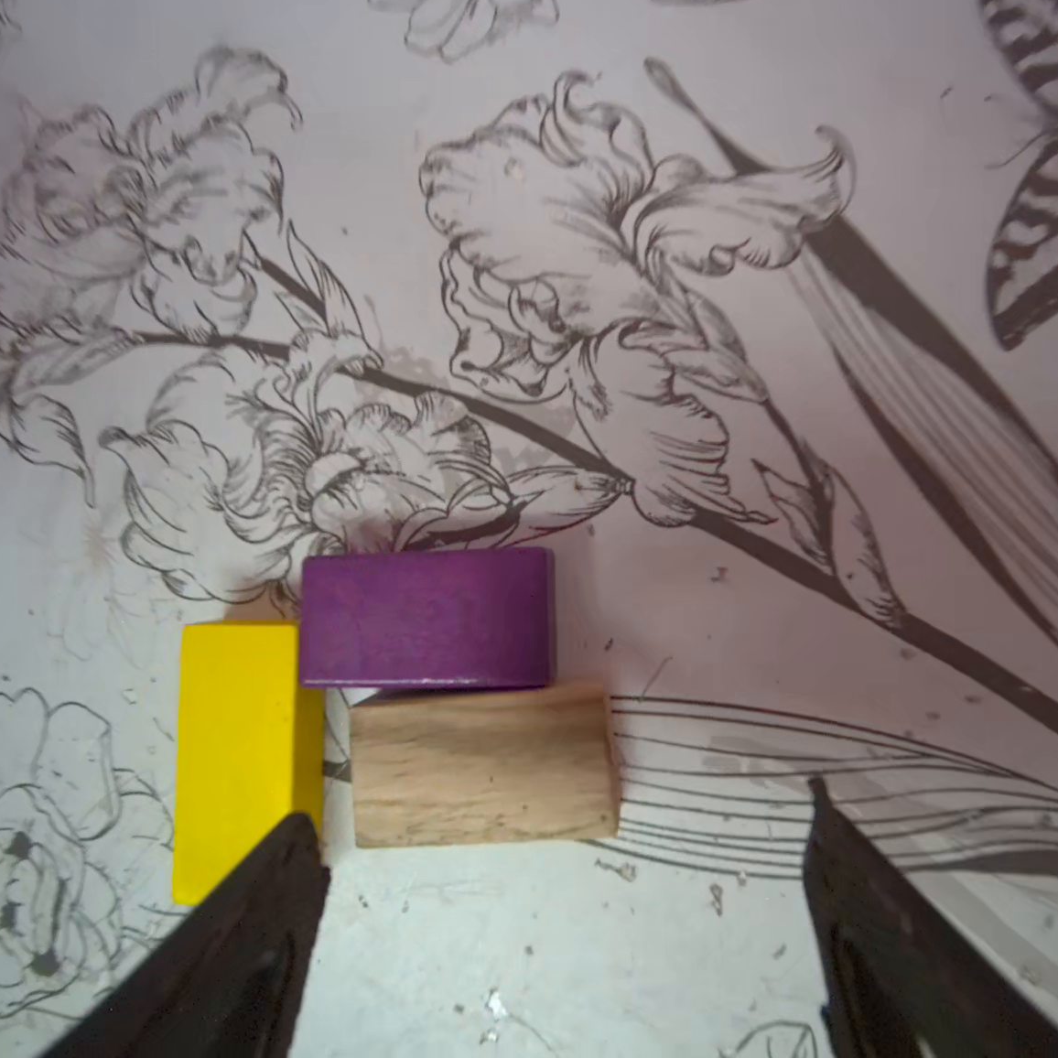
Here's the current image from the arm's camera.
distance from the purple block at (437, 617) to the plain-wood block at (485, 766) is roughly 3 cm
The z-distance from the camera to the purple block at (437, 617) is 14 cm.
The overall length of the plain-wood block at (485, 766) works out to 6 cm.
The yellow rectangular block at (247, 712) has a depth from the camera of 15 cm.
